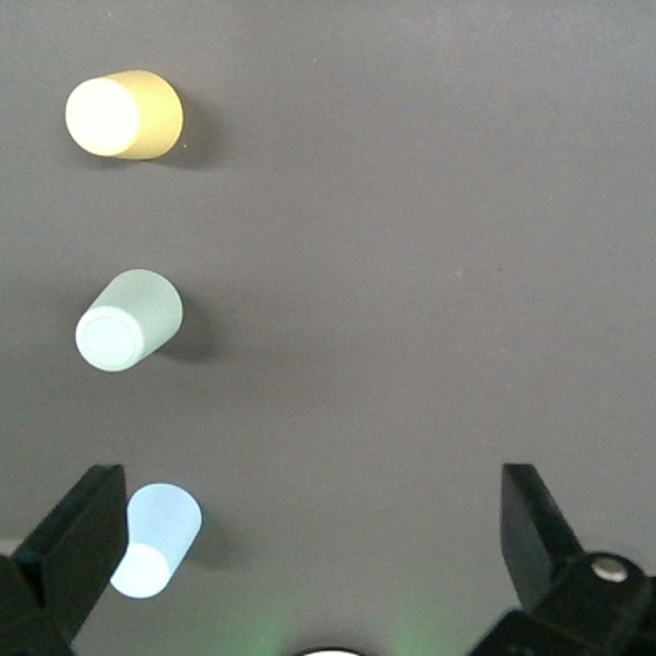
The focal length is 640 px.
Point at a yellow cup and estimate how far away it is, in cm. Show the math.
Position in the image: (124, 114)
Endpoints: (124, 71), (124, 157)
Size in the image = 157 - 71 = 86 px
Physical size ≈ 6.6 cm
Distance = focal length × physical size / size in the image = 640 × 6.6 / 86 = 49.1 cm
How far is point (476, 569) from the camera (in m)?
0.655
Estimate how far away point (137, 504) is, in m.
0.618
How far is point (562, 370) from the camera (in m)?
0.600
